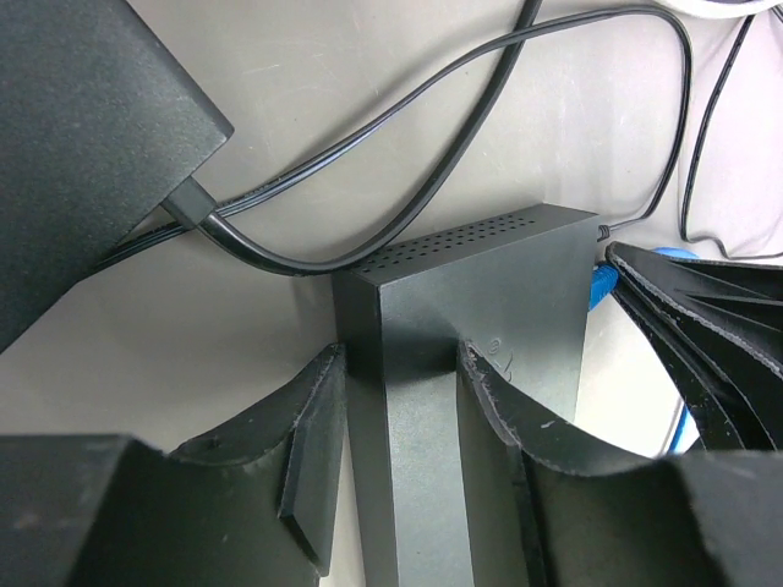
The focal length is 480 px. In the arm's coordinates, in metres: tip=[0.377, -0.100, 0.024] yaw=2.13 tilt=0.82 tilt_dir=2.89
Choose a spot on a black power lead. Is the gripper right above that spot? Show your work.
Black power lead: pixel (226, 237)
Spot straight below the gripper: (400, 355)
Error right in the picture: about -0.050 m
Error up in the picture: about 0.045 m
Picture right, in the arm's axes = (cos(yaw), sin(yaw)) = (cos(2.13), sin(2.13)) = (-0.531, 0.848)
Picture up, in the arm's axes = (-sin(yaw), cos(yaw)) = (-0.848, -0.531)
Move = error right * picture right + error up * picture up = -0.050 * (-0.531, 0.848) + 0.045 * (-0.848, -0.531) = (-0.012, -0.066) m
Goal = tip + move = (0.377, -0.100) + (-0.012, -0.066) = (0.365, -0.166) m
Distance to move = sqrt((-0.012)^2 + (-0.066)^2) = 0.067 m
Lined up (within 0.02 m)? 0.067 >= 0.02, so no
